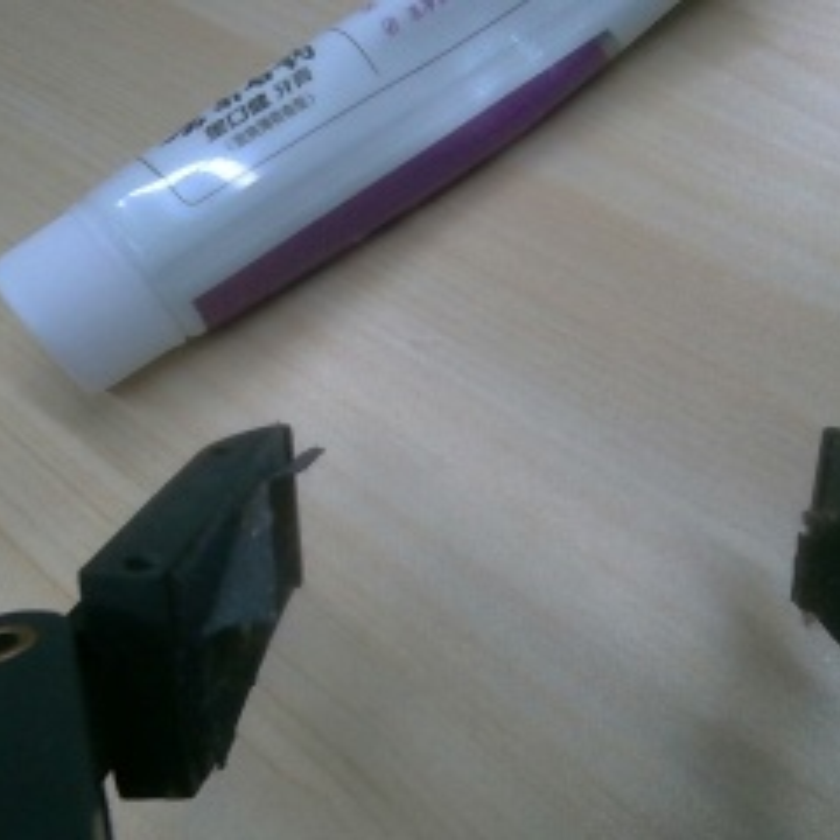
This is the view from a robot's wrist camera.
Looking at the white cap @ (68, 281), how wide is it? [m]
0.019 metres
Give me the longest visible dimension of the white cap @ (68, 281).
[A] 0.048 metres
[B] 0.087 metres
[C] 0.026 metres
C
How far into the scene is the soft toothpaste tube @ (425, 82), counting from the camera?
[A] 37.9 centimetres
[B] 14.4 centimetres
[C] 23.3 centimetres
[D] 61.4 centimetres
B
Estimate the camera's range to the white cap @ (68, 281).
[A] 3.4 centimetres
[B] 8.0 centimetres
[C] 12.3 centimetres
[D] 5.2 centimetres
C
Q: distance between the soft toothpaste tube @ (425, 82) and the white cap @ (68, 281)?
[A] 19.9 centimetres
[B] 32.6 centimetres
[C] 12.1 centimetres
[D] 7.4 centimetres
D
